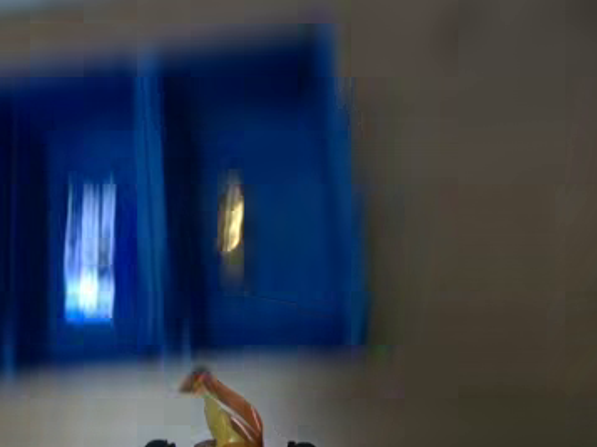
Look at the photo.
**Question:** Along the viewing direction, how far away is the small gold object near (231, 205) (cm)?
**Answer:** 34.4

